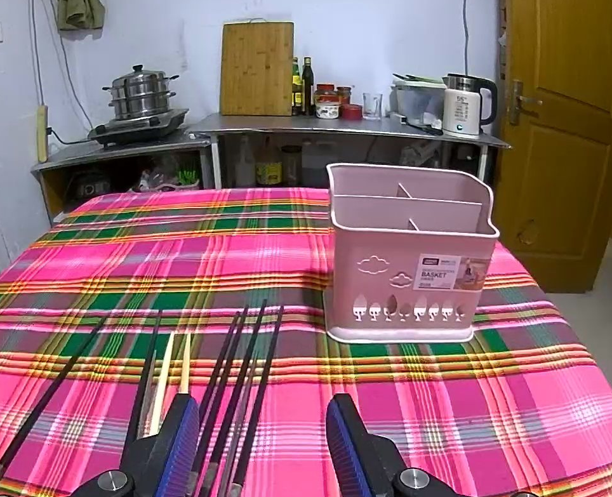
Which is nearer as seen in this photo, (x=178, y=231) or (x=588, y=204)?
(x=178, y=231)

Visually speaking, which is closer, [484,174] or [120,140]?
[120,140]

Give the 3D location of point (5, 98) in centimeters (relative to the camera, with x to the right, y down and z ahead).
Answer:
(-105.9, -61.3, 104.4)

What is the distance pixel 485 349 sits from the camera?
13.38 inches

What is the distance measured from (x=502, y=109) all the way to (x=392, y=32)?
59.3 cm

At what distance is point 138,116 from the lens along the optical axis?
1381 millimetres

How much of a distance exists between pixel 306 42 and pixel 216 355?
1.631 meters

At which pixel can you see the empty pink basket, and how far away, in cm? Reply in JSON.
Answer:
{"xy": [411, 257], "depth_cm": 31.6}

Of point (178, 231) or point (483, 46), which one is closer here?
point (178, 231)

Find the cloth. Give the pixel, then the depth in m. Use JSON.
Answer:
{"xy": [452, 422], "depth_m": 0.266}

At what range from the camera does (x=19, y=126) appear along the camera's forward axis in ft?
3.764

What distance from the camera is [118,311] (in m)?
0.384

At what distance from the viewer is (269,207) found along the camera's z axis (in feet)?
2.174

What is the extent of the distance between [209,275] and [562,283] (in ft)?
6.443

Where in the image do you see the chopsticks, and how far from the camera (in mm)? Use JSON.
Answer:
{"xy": [237, 390], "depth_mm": 292}

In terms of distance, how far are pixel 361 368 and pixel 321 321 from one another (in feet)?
0.245

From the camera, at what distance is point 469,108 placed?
1.286 meters

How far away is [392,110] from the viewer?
67.80 inches

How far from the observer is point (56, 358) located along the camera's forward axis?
0.311 meters

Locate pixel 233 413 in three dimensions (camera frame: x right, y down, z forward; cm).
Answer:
(-5.3, 12.3, 27.0)
